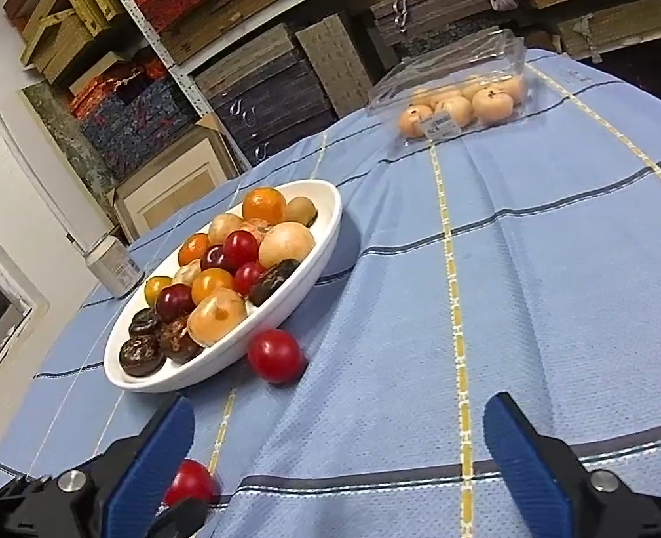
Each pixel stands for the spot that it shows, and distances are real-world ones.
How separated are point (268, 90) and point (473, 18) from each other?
75.2cm

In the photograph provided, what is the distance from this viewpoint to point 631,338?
5.45 inches

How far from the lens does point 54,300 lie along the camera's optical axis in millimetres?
1311

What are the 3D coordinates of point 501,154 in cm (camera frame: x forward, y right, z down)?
(31.4, 14.6, -10.0)

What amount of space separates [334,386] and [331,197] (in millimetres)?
174

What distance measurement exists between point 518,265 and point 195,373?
208mm

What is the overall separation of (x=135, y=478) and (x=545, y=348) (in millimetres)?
168

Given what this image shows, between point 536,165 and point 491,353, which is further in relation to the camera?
point 536,165

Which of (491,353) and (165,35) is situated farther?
(165,35)

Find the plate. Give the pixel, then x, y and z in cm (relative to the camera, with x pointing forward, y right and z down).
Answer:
(325,247), at (26.7, -0.3, -1.5)

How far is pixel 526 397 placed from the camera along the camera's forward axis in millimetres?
150

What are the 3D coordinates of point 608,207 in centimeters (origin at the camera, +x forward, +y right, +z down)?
(20.0, 16.8, -4.0)

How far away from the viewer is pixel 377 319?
0.784 feet

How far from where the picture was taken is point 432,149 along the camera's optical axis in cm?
38.8

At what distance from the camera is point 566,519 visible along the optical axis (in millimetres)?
58

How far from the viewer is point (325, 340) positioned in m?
0.247

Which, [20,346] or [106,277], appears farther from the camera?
[20,346]

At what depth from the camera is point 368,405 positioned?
0.194 metres
